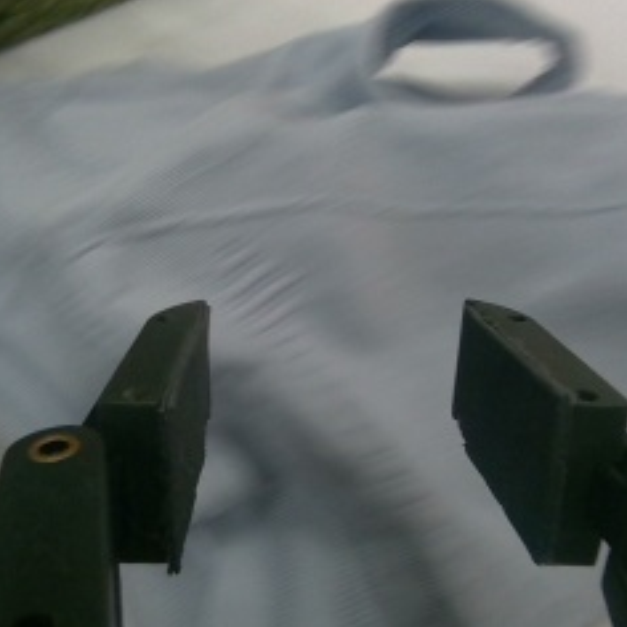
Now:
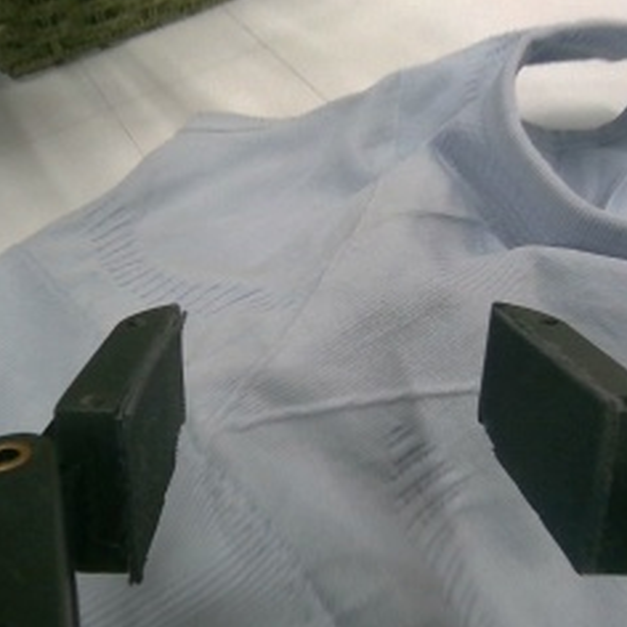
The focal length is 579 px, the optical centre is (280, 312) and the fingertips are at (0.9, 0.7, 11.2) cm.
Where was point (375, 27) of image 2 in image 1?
[258, 22]
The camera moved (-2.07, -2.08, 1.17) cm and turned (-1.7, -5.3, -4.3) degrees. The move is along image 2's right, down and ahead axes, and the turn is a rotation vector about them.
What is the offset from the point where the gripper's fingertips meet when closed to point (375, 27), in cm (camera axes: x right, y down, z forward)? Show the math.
Match in image 1: (258, 22)
Lens distortion: small
Without the rotation = (258, 22) rotated by (1.7, 5.3, 4.3) degrees = (335, 1)
Parallax in x = 335 − 375 = -40 px
Pixels from centre = 335 − 280 = 55 px
Depth = (focal length × move right − pixels from centre × move ahead) / parallax = (579 × (-2.07) − 55 × 1.17) / (-40) = (-1198.53 − 64.35) / (-40) = -1262.88 / (-40) = 31.6 cm
Right of the camera = (x − centre x) × depth / focal length = (375 − 280) × 31.6 / 579 = 5.2 cm
Down from the camera = (y − centre y) × depth / focal length = (27 − 312) × 31.6 / 579 = -15.6 cm
Offset = (right, down, depth) − fingertips = (5.2, -15.6, 31.6) − (0.9, 0.7, 11.2) = (4.3, -16.3, 20.4) cm
Would the fingertips close on that exact spot? no
